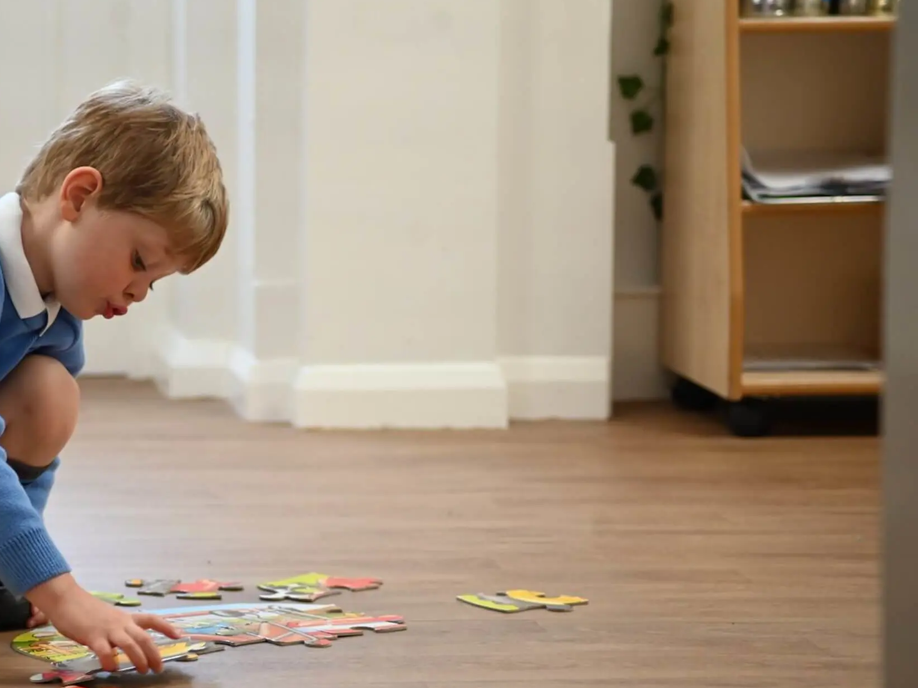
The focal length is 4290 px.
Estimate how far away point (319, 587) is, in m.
5.347
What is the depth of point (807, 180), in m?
6.286
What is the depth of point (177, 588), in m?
5.335
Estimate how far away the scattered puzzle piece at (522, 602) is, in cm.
530.4
